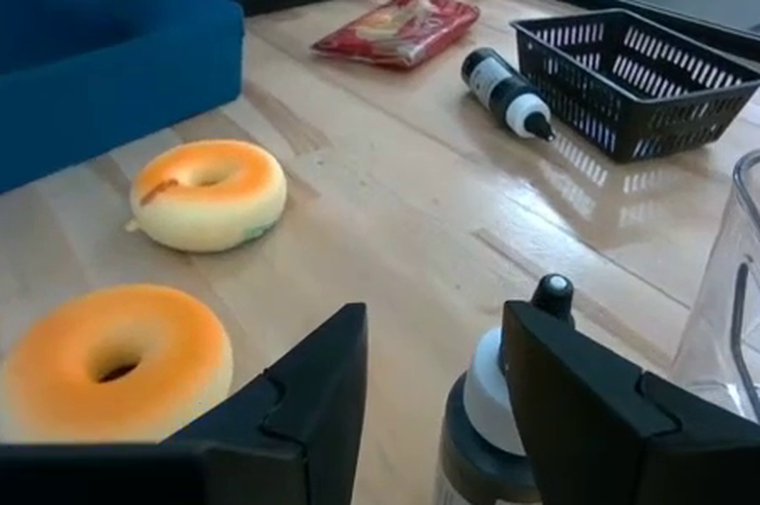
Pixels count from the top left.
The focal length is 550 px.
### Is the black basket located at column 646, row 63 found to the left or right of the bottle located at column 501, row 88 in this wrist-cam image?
right

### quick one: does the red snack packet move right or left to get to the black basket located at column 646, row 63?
right

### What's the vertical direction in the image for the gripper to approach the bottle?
up

